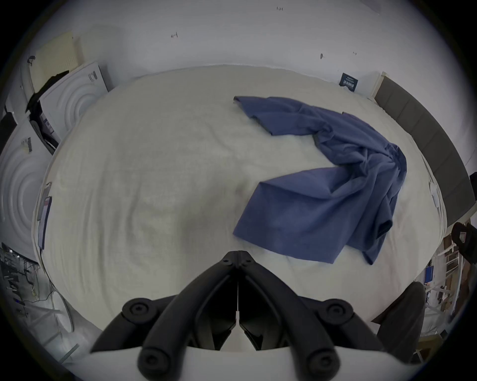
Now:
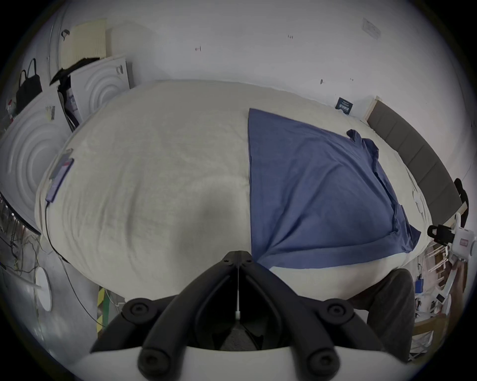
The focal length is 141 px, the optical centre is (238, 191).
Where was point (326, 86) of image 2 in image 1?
[326, 61]
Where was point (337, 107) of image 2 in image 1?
[341, 84]
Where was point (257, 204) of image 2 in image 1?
hidden
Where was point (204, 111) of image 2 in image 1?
[176, 110]
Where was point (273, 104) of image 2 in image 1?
[268, 86]
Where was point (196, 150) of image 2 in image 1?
[160, 180]
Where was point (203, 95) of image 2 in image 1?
[179, 87]
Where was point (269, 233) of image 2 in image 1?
hidden
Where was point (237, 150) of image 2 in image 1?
[218, 171]
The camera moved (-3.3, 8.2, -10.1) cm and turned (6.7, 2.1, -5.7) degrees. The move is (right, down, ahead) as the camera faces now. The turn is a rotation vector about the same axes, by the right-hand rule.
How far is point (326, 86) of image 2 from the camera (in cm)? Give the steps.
In image 1: (326, 61)
Lens distortion: too large to triangulate
Depth ≈ 81.1 cm
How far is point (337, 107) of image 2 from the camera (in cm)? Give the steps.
In image 1: (341, 84)
Lens distortion: too large to triangulate
Depth ≈ 93.2 cm
